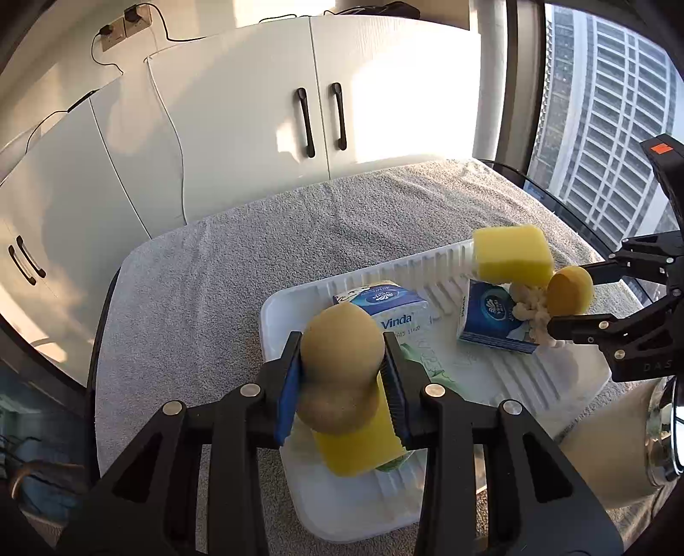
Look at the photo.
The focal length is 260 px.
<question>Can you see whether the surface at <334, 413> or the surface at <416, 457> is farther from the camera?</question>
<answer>the surface at <416, 457></answer>
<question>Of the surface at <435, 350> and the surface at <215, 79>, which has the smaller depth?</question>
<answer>the surface at <435, 350></answer>
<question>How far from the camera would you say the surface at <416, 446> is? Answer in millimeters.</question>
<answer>63 mm</answer>
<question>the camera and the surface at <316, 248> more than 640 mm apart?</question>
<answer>no</answer>
